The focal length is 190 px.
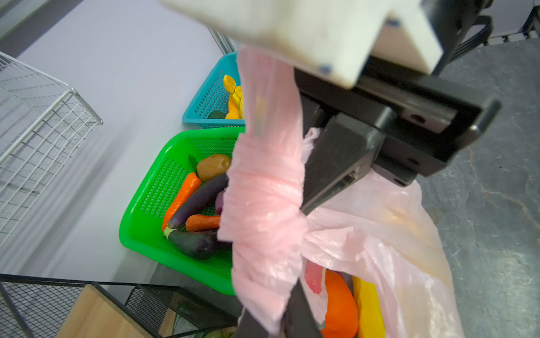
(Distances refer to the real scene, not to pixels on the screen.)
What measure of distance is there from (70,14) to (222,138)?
0.314 meters

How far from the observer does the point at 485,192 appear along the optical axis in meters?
0.271

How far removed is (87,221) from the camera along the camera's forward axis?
35.9 cm

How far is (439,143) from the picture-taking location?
0.083 meters

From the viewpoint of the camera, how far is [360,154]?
0.078 m

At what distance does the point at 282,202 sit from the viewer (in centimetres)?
6.6

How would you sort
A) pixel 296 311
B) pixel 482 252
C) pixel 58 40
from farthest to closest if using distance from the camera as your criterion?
pixel 58 40
pixel 482 252
pixel 296 311

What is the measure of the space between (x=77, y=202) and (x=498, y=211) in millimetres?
671

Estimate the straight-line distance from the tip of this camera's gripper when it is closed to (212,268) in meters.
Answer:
0.239

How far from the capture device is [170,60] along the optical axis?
0.485m

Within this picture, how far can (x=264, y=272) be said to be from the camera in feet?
0.204

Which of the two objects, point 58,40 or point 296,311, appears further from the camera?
point 58,40

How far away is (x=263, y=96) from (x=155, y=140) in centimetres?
49.8

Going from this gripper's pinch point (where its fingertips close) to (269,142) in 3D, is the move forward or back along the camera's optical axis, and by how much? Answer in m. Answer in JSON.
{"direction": "back", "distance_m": 0.030}

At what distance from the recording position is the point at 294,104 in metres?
0.064

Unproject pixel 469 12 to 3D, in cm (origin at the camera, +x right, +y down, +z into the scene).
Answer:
(9.3, -6.8, 8.9)

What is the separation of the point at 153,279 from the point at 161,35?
533mm

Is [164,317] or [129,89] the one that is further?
[129,89]

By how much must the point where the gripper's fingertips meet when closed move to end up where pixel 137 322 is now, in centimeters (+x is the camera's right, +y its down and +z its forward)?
(-14.4, 10.5, 10.8)

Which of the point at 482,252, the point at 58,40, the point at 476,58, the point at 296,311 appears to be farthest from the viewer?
the point at 476,58

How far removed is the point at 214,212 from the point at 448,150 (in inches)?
16.60

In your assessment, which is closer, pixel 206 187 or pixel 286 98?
pixel 286 98

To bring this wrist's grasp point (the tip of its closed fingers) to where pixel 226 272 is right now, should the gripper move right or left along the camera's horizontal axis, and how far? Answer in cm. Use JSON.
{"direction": "left", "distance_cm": 7.1}

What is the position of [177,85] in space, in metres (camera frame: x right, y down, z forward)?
(-0.257, -0.202, 0.509)

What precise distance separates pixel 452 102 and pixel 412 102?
0.012 metres

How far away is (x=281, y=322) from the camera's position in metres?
0.062

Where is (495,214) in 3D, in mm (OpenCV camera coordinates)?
(301, 61, 256)
